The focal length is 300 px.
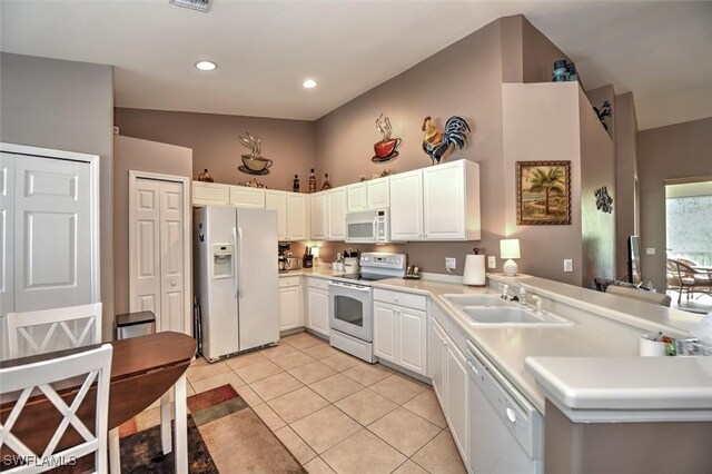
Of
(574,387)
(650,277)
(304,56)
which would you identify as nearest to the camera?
(574,387)

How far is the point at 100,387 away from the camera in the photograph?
118 cm

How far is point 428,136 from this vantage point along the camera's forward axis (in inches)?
129

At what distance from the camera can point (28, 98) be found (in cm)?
262

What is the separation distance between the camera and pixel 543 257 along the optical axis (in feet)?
9.37

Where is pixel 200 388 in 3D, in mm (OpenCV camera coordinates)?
(-1473, 1441, 2855)

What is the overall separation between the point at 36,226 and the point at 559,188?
459cm

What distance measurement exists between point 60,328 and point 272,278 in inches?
78.3

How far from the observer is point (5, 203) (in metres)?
2.35

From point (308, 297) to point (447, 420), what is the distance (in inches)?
101

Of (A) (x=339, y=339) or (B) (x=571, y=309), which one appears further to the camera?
(A) (x=339, y=339)

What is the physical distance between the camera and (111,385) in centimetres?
141

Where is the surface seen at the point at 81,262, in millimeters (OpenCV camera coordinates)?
(-2448, 223, 2686)

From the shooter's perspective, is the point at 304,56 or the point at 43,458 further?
the point at 304,56

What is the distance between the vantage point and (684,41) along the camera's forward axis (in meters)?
3.38

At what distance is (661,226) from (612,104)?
2999 mm

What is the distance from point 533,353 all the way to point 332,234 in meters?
3.38

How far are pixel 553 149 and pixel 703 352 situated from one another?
7.84 feet

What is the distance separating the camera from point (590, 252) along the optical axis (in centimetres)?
314

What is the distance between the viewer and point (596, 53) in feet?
11.5

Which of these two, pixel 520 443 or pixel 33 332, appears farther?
pixel 33 332

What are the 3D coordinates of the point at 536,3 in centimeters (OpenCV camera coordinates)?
(160, -206, 266)

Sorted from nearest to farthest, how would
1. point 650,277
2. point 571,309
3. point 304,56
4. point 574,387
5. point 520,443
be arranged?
point 574,387 < point 520,443 < point 571,309 < point 304,56 < point 650,277
